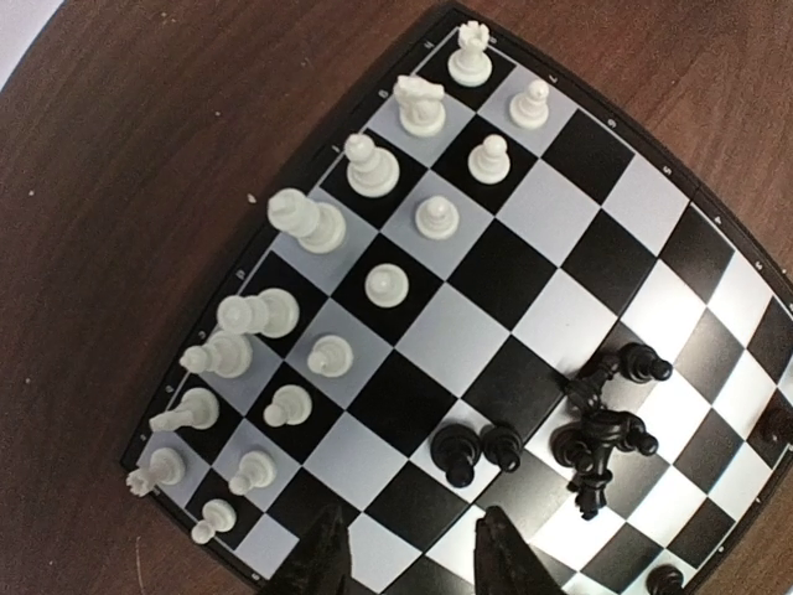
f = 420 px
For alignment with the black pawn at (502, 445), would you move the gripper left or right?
right
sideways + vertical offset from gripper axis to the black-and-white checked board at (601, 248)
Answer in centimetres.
7.4 right and 4.6 up
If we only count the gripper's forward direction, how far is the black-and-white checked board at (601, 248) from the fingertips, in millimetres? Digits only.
86
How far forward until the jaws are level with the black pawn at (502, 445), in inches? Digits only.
1.9
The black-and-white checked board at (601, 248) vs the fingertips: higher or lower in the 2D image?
higher
